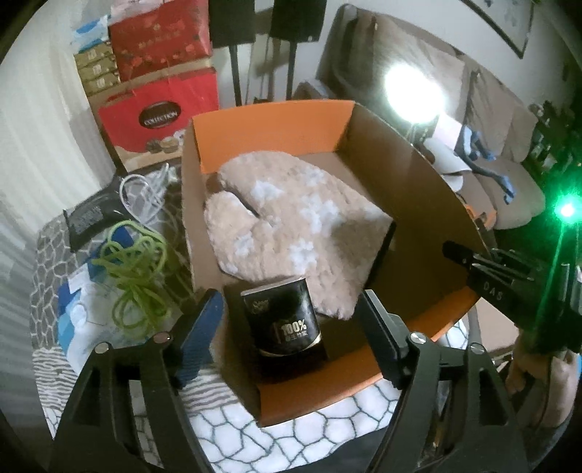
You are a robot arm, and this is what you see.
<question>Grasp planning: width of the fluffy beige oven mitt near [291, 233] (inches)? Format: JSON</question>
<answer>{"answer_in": 6.7}</answer>
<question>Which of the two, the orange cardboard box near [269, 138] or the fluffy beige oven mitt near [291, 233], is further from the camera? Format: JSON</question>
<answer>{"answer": "orange cardboard box"}</answer>
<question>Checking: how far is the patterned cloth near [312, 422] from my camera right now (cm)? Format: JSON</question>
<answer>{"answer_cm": 14.7}</answer>
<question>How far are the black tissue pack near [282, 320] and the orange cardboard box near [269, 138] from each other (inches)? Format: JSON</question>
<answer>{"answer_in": 9.2}</answer>
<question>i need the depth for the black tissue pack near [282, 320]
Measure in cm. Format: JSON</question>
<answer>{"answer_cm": 15.8}</answer>
